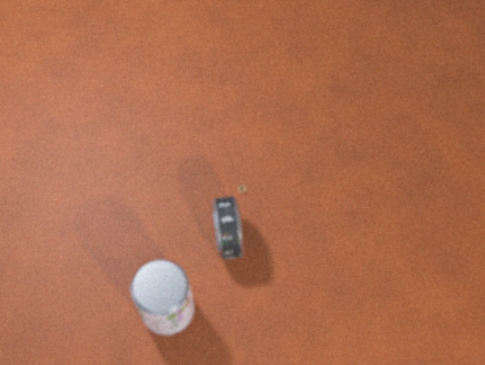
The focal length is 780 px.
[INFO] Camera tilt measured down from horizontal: 66 degrees
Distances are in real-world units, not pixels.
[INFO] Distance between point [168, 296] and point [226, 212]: 14 centimetres
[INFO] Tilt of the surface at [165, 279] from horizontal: 0 degrees
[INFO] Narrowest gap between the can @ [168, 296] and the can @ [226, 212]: 6 centimetres
